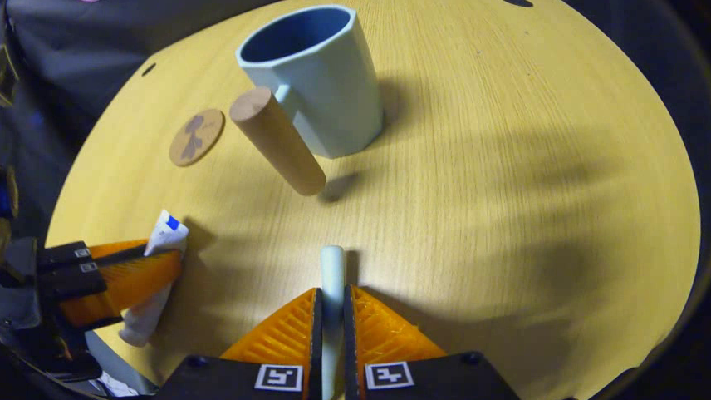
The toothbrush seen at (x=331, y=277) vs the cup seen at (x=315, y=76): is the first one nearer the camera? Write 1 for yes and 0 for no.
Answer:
0
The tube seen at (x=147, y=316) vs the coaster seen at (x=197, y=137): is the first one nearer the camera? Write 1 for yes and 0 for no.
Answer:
1
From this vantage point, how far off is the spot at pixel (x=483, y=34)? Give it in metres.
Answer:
0.22 metres
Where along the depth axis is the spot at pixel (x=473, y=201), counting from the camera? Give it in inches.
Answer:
6 inches
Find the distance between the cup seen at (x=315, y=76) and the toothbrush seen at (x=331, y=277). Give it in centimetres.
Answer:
12 centimetres
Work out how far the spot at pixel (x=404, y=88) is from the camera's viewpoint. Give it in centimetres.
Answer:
21 centimetres
